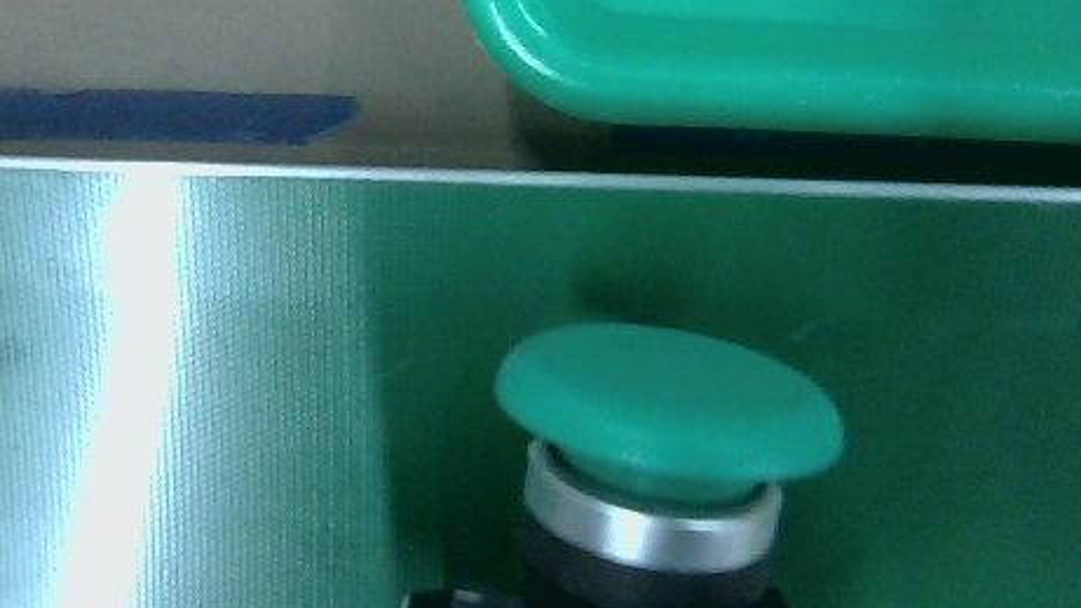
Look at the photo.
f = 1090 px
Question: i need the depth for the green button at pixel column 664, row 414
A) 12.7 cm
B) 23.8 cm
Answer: A

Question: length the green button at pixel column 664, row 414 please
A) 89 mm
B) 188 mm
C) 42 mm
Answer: C

